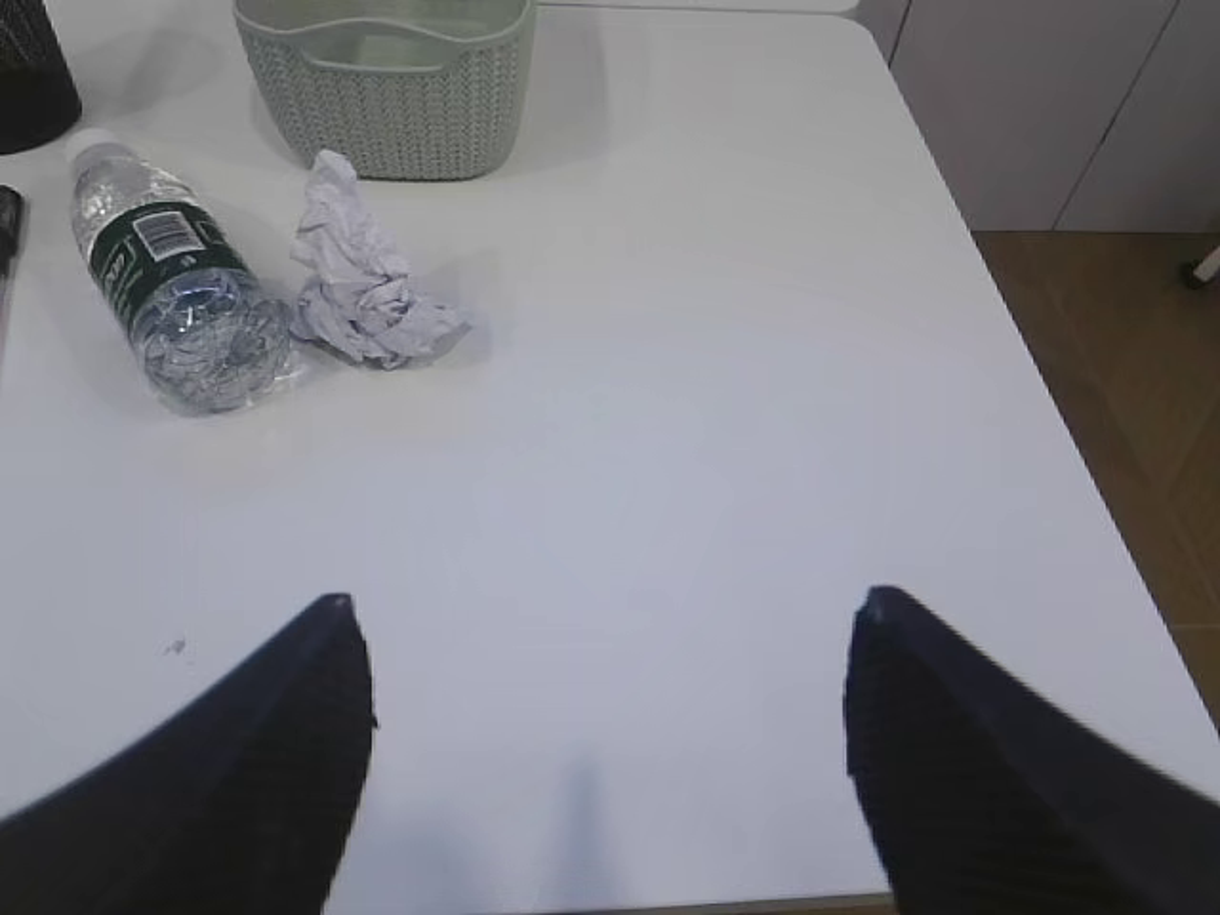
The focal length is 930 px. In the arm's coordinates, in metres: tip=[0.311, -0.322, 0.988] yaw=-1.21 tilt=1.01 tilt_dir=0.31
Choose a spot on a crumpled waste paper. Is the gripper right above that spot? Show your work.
Crumpled waste paper: pixel (365, 273)
Spot straight below the gripper: (541, 876)
Error right in the image ≈ -0.082 m
Error up in the image ≈ 0.230 m
Image right, in the arm's axes = (cos(yaw), sin(yaw)) = (cos(-1.21), sin(-1.21)) = (0.353, -0.936)
Image up, in the arm's axes = (-sin(yaw), cos(yaw)) = (0.936, 0.353)
Move = error right × image right + error up × image up = -0.082 × (0.353, -0.936) + 0.230 × (0.936, 0.353) = (0.186, 0.158) m
Goal = tip + move = (0.311, -0.322) + (0.186, 0.158) = (0.497, -0.164) m
Distance to move = √(0.186² + 0.158²) = 0.244 m
Lined up (within 0.02 m)? 0.244 ≥ 0.02, so no
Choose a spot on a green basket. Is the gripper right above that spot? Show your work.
Green basket: pixel (386, 81)
Spot straight below the gripper: (541, 876)
Error right in the image ≈ -0.087 m
Error up in the image ≈ 0.356 m
Image right, in the arm's axes = (cos(yaw), sin(yaw)) = (cos(-1.21), sin(-1.21)) = (0.353, -0.936)
Image up, in the arm's axes = (-sin(yaw), cos(yaw)) = (0.936, 0.353)
Move = error right × image right + error up × image up = -0.087 × (0.353, -0.936) + 0.356 × (0.936, 0.353) = (0.303, 0.207) m
Goal = tip + move = (0.311, -0.322) + (0.303, 0.207) = (0.614, -0.115) m
Distance to move = √(0.303² + 0.207²) = 0.367 m
Lined up (within 0.02 m)? 0.367 ≥ 0.02, so no
